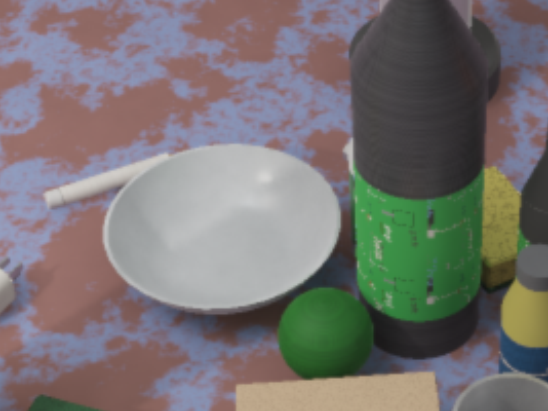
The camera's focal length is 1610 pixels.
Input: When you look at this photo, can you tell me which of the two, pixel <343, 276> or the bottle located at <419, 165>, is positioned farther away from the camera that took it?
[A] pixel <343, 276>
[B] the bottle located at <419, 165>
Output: A
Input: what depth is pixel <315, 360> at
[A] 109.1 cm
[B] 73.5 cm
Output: A
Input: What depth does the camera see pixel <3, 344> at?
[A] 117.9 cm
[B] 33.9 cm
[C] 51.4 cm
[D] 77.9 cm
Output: A
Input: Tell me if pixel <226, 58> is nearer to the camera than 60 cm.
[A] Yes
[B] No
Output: B
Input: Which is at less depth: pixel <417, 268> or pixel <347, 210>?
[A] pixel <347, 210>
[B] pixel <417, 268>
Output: B
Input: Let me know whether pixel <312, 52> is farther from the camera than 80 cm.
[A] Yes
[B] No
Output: A
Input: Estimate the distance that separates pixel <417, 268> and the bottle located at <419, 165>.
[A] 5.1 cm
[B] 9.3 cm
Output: B
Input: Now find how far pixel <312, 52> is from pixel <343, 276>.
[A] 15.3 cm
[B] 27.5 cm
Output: B
